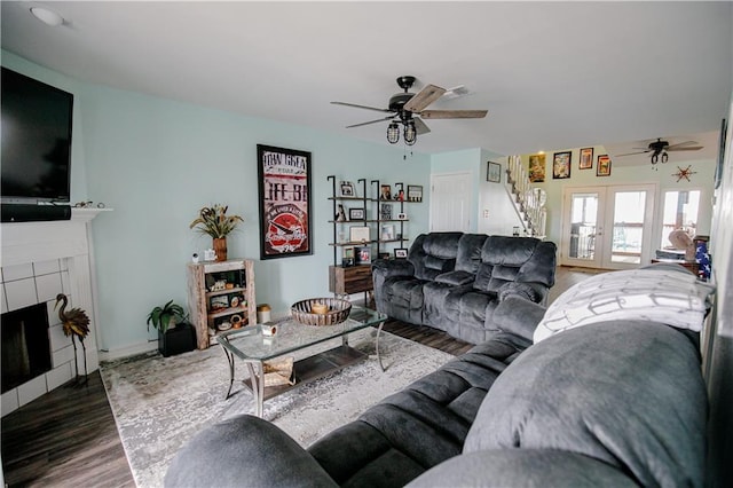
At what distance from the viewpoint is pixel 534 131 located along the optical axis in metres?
4.23

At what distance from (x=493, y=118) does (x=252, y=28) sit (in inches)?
110

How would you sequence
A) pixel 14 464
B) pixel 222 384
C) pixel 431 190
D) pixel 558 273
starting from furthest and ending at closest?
pixel 558 273 → pixel 431 190 → pixel 222 384 → pixel 14 464

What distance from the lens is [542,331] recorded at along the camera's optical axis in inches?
49.8

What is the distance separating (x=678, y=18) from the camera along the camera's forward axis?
185 centimetres

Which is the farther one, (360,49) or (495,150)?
(495,150)

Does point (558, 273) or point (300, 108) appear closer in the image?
point (300, 108)

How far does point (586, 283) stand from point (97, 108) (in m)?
3.77

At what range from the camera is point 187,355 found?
9.63ft

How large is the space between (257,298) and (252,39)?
106 inches

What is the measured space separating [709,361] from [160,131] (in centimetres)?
397

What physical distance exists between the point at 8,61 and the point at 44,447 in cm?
255

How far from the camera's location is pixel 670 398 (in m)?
0.57

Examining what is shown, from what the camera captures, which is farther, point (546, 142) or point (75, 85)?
point (546, 142)

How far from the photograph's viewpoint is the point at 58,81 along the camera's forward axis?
253cm

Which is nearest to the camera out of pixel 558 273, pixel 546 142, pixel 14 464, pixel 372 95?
pixel 14 464

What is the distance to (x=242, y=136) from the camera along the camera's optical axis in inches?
142

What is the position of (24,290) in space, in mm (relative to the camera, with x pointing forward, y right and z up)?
(2219, -2365, -321)

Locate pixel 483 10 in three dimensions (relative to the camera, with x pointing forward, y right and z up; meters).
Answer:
(1.77, 0.65, 1.28)

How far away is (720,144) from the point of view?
3.05m

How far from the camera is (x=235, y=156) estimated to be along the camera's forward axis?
11.7 ft

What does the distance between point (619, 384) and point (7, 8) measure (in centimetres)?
309

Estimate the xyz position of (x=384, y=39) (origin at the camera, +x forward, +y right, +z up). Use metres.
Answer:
(2.06, 0.11, 1.31)
